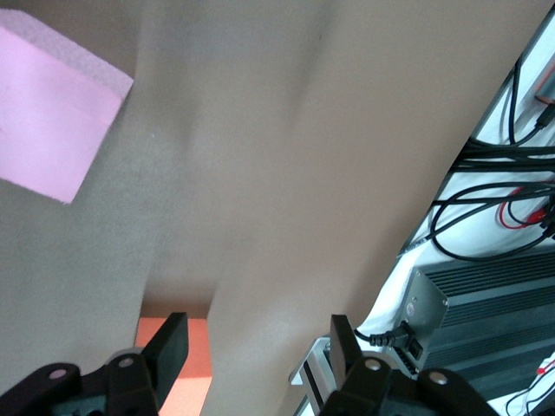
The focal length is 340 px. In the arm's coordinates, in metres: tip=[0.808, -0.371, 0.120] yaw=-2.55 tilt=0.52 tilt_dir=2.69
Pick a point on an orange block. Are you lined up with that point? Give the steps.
Orange block: at (186, 399)
Spot straight below the gripper: (222, 213)
Offset right in the picture ≈ -0.053 m
Offset up in the picture ≈ -0.132 m
Picture right, in the arm's axes = (cos(yaw), sin(yaw)) = (cos(-2.55), sin(-2.55)) = (-0.830, -0.558)
Picture up, in the arm's axes = (-sin(yaw), cos(yaw)) = (0.558, -0.830)
Move = offset right · picture right + offset up · picture up = -0.053 · (-0.830, -0.558) + (-0.132) · (0.558, -0.830) = (-0.030, 0.139) m
Goal = tip + move = (0.808, -0.371) + (-0.030, 0.139) = (0.778, -0.232) m
Distance to move = √((-0.030)² + 0.139²) = 0.142 m
Lined up (within 0.02 m)? 0.142 ≥ 0.02, so no
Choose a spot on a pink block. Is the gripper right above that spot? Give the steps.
Pink block: at (62, 95)
Spot straight below the gripper: (222, 213)
Offset right in the picture ≈ -0.070 m
Offset up in the picture ≈ 0.107 m
Picture right, in the arm's axes = (cos(yaw), sin(yaw)) = (cos(-2.55), sin(-2.55)) = (-0.830, -0.558)
Picture up, in the arm's axes = (-sin(yaw), cos(yaw)) = (0.558, -0.830)
Move = offset right · picture right + offset up · picture up = -0.070 · (-0.830, -0.558) + 0.107 · (0.558, -0.830) = (0.118, -0.050) m
Goal = tip + move = (0.808, -0.371) + (0.118, -0.050) = (0.926, -0.421) m
Distance to move = √(0.118² + (-0.050)²) = 0.128 m
Lined up (within 0.02 m)? 0.128 ≥ 0.02, so no
